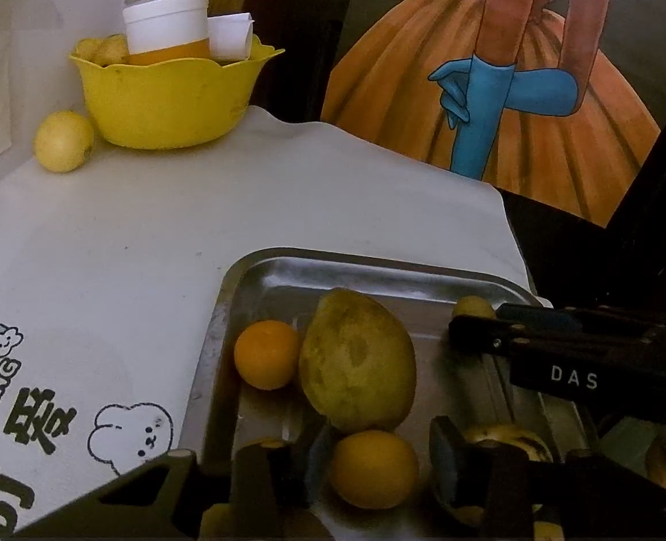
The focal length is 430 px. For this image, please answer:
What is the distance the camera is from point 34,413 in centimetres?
15.7

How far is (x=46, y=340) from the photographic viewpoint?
191mm

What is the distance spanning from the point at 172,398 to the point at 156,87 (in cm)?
25.5

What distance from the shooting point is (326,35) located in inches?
24.72

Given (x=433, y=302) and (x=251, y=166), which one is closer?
(x=433, y=302)

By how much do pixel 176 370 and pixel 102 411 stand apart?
0.144 ft

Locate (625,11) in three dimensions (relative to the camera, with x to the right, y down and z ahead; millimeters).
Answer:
(461, -462, 488)

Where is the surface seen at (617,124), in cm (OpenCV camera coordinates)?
(49.6, -28.4, 61.1)

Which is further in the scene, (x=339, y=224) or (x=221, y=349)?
(x=339, y=224)

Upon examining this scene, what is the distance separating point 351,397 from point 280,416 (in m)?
0.045

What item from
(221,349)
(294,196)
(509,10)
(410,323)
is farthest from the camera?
(509,10)

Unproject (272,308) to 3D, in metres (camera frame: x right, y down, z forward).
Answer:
(-0.035, 0.022, 0.242)

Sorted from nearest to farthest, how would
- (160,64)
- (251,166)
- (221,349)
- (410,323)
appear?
(221,349)
(410,323)
(160,64)
(251,166)

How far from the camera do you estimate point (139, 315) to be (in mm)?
221

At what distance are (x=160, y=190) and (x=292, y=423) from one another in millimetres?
232

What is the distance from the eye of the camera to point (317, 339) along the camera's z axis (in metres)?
0.176

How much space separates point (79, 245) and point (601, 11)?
2.535ft

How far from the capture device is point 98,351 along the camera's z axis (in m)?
0.195

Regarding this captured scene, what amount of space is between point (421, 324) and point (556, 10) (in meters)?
0.614

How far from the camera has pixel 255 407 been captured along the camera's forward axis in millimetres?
190

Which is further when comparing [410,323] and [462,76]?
[462,76]

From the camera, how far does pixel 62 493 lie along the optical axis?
132 millimetres

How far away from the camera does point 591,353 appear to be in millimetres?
140
